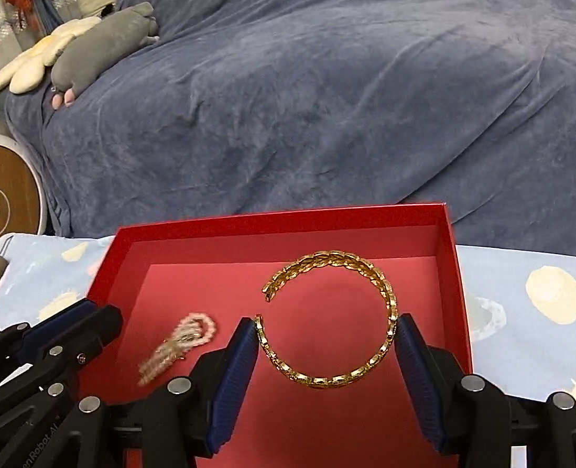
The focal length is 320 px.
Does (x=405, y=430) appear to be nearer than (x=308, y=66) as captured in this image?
Yes

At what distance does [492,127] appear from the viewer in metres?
0.469

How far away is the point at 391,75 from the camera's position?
0.485 metres

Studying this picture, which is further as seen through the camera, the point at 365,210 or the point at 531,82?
the point at 531,82

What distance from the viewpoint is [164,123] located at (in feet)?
2.238

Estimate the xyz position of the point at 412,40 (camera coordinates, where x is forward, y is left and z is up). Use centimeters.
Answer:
(46.6, -21.1, 34.7)

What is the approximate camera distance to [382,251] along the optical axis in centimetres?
19.6

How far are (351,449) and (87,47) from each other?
118.2 cm

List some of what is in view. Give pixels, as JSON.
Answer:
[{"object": "open red box", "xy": [454, 275]}, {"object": "gold chain-link cuff bangle", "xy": [338, 317]}]

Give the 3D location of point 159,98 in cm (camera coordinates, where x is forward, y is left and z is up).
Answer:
(65.5, 30.1, 30.7)

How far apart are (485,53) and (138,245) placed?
0.589m

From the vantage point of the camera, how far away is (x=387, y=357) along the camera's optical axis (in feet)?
0.546

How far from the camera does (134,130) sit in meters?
0.714

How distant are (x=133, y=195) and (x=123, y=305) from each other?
0.732m

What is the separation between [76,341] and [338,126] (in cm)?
54.6

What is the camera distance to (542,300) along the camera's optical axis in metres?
0.158

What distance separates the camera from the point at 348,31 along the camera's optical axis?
0.524m

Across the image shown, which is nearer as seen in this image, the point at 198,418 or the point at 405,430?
the point at 198,418
